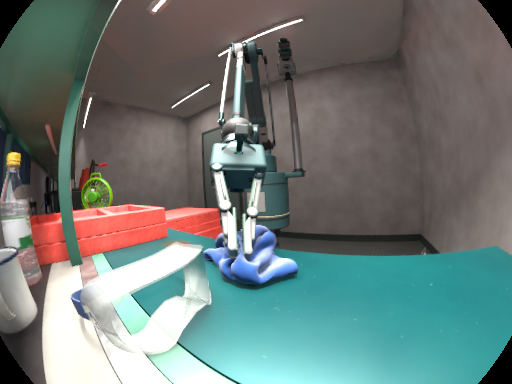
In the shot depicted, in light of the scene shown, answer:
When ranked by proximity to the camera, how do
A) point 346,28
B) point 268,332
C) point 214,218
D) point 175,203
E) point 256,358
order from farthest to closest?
1. point 175,203
2. point 346,28
3. point 214,218
4. point 268,332
5. point 256,358

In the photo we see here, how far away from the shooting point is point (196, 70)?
2155 mm

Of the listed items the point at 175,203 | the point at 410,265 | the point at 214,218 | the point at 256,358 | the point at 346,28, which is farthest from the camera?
the point at 175,203

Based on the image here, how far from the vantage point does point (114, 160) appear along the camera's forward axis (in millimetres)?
2526

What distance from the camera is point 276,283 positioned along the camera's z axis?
0.215m

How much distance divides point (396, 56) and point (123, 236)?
3.392 metres

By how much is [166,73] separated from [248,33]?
140.2 cm

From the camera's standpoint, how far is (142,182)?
306.0 centimetres

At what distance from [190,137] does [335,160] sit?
3261 millimetres

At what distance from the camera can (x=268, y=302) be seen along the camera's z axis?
0.569 feet

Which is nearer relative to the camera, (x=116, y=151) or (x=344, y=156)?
(x=344, y=156)

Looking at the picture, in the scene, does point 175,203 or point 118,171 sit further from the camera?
point 175,203

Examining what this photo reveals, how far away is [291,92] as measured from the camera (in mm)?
1015

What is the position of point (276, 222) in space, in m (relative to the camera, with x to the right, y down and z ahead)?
(0.121, 0.180, 1.028)

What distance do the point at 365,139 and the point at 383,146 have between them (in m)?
0.276

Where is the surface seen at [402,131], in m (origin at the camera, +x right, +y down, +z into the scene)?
(1.990, -0.822, 1.723)

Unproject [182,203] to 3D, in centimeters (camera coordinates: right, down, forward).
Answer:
(-173.2, 27.1, 392.0)

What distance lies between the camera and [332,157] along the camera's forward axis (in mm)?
2317

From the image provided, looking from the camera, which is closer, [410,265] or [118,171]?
[410,265]

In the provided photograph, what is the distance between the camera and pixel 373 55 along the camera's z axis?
162.2cm

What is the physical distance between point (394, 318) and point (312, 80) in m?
3.026

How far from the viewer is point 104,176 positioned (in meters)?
2.361

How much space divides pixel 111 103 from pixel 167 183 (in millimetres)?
2160
